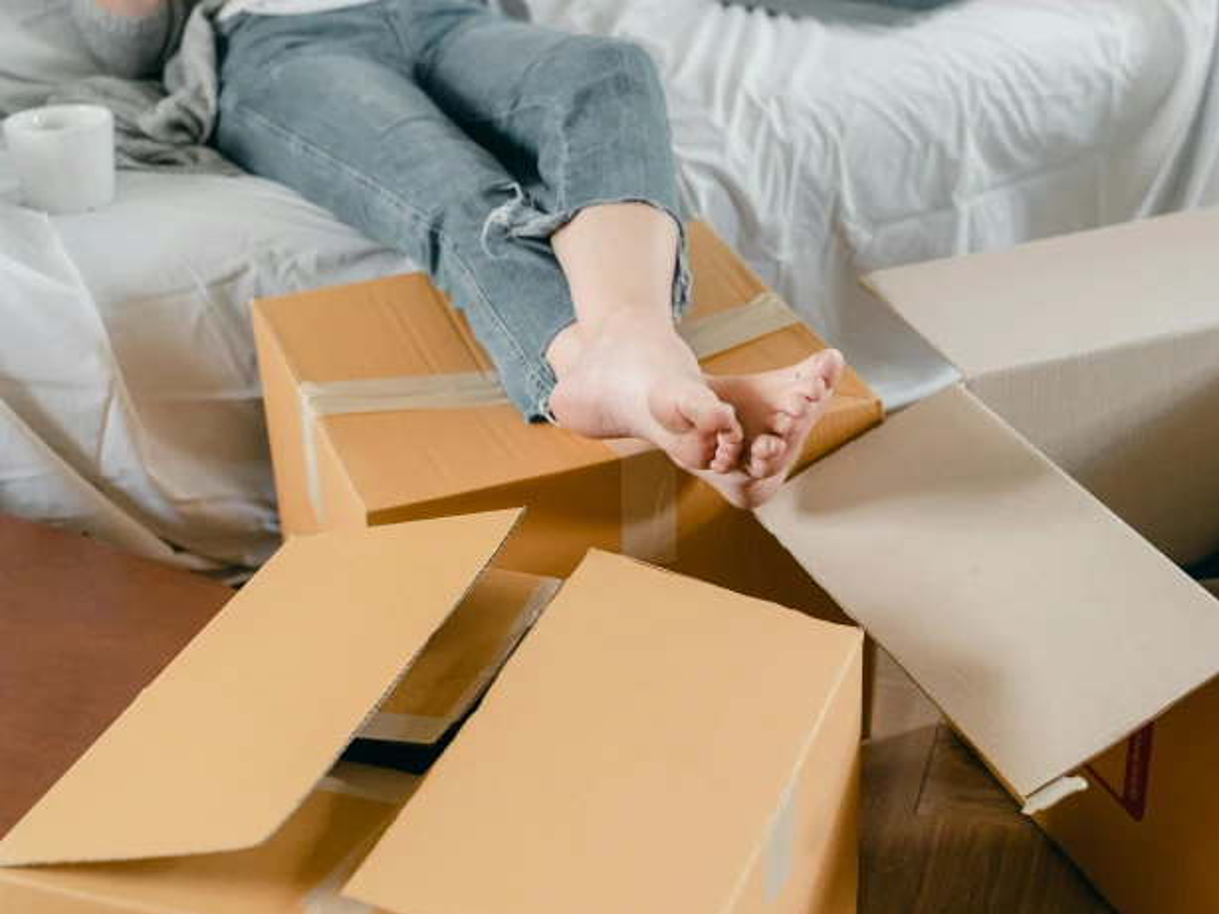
**Check which of the cardboard box seen at (516, 457) and the box flap seen at (615, 782) is farther from the camera. Reply in plain English.**
Between the cardboard box seen at (516, 457) and the box flap seen at (615, 782), the one lying at greater depth is the cardboard box.

**How long is it, the cardboard box seen at (516, 457), in meters? Reply in plain English.**
In the real world, the longest dimension of the cardboard box seen at (516, 457) is about 0.52 metres.

